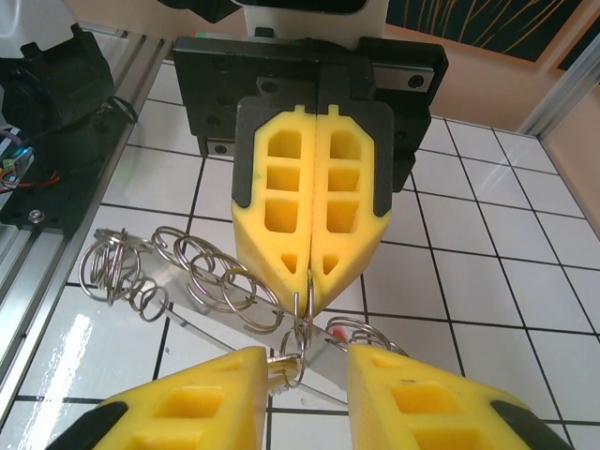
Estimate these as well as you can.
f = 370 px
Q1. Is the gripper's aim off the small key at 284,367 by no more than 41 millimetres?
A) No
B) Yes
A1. B

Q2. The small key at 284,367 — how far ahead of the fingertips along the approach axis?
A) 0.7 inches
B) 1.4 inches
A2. A

